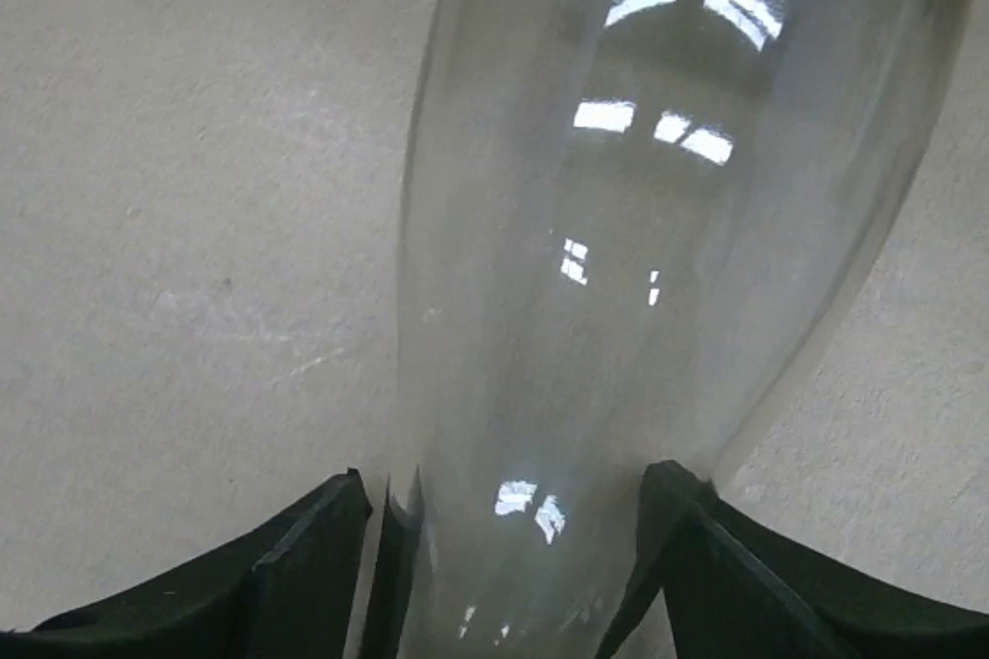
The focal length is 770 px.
[request] How far must you still advance to be level with the bottle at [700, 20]?
[1] 7.9 cm
[2] 14.8 cm
[3] 4.3 cm
[reply] [1] 7.9 cm
[request] Is the gripper currently to the right of the bottle, so that it must move left?
[1] Yes
[2] No
[reply] [2] No
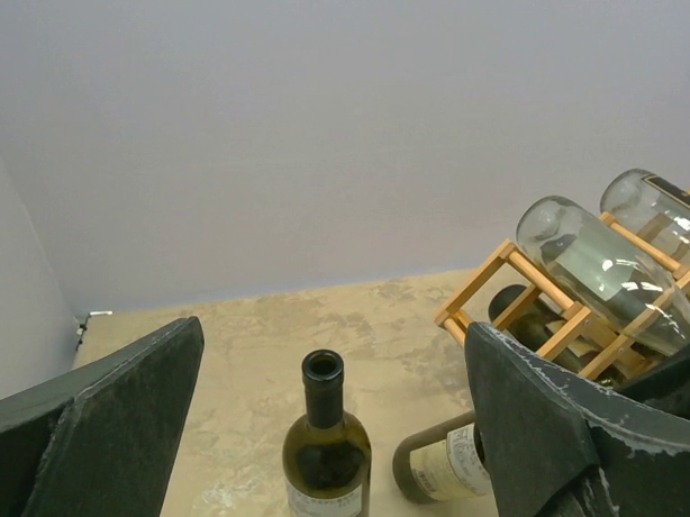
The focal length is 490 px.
[request] How far must you still advance to be level with the wine bottle at [325, 452]?
[1] 10.8 cm
[2] 5.2 cm
[reply] [2] 5.2 cm
[request] Is the gripper currently to the right of the wine bottle at [325, 452], so that it must move left?
[1] No
[2] Yes
[reply] [2] Yes
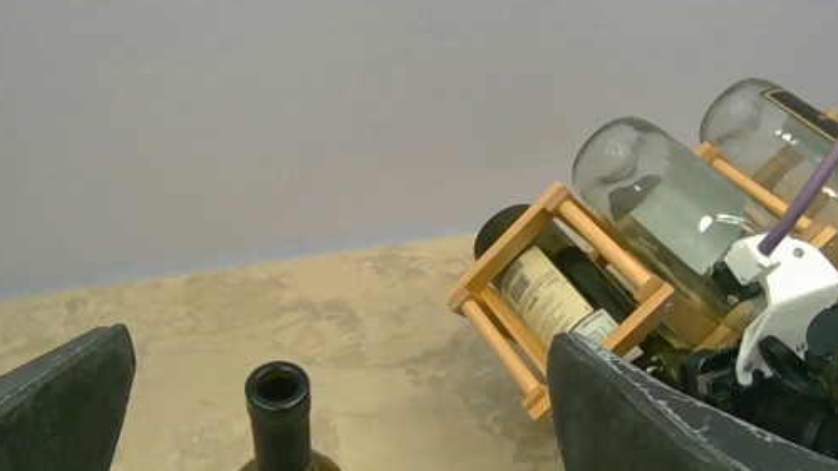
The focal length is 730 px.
[request] How far must you still advance to be level with the wooden wine rack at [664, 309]?
[1] 18.7 cm
[2] 31.1 cm
[reply] [1] 18.7 cm
[request] Is the gripper currently to the right of the wooden wine rack, so that it must move left?
[1] Yes
[2] No
[reply] [2] No
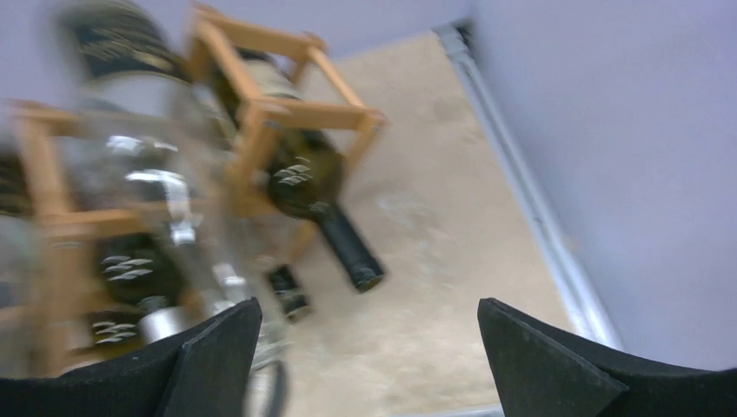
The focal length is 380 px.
[request] How far must you still advance to be level with the bottle at [305, 169]?
[1] 7.3 cm
[2] 14.7 cm
[reply] [2] 14.7 cm
[request] Is the gripper currently to the right of the bottle at [305, 169], so that it must move left?
[1] Yes
[2] No
[reply] [1] Yes
